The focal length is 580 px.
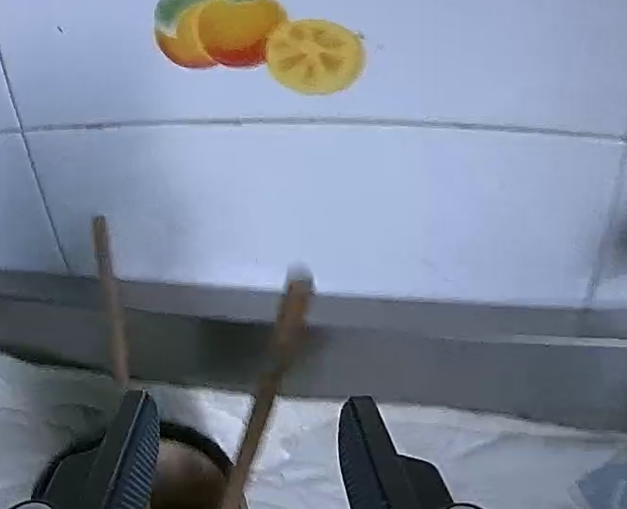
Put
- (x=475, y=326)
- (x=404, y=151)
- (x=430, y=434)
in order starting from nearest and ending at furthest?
1. (x=404, y=151)
2. (x=475, y=326)
3. (x=430, y=434)

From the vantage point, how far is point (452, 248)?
1.013 feet

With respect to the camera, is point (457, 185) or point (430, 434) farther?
point (430, 434)

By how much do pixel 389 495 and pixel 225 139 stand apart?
0.23 meters

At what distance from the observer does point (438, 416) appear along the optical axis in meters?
0.34

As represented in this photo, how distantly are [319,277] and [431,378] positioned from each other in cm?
8.9

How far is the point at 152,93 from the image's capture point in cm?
27.8

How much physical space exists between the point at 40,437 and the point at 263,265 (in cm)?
22.4

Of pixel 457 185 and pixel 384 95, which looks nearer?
pixel 384 95

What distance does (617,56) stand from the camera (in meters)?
0.23

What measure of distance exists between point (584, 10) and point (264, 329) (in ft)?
0.79

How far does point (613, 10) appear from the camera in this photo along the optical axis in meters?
0.22

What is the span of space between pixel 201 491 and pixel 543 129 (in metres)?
0.24

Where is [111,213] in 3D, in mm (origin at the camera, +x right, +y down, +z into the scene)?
(-120, -25, 330)

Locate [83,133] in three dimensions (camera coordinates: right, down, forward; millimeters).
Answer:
(-127, -68, 299)

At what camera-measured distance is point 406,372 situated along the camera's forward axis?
0.33 metres

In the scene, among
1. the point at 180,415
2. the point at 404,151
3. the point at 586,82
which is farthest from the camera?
the point at 180,415

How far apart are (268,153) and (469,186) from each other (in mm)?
103

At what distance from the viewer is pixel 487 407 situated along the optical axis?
334 mm

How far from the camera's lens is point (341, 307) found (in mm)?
330

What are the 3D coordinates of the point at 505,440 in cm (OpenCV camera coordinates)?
(12.0, 11.3, 32.9)

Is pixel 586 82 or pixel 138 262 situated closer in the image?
pixel 586 82

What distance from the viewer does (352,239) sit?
0.32 meters
